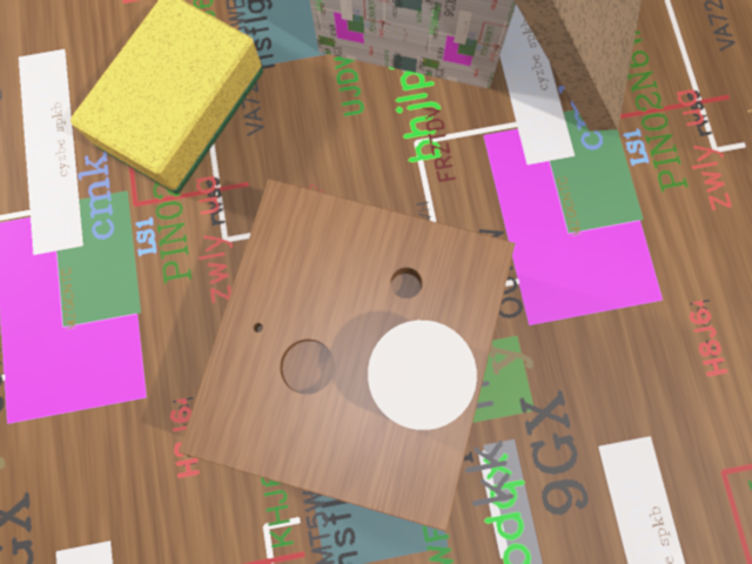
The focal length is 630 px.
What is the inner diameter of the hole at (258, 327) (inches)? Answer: 0.2 inches
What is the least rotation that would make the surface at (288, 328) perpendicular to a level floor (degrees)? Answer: 90 deg
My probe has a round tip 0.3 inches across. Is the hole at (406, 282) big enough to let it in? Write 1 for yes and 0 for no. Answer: 1
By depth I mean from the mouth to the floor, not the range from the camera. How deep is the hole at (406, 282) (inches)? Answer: 0.6 inches
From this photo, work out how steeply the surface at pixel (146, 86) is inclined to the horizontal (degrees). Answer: 0 deg
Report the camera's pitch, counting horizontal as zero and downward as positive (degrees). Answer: 78 deg
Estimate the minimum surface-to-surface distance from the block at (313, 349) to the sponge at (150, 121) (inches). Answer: 2.3 inches
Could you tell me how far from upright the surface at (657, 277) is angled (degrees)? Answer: 90 deg
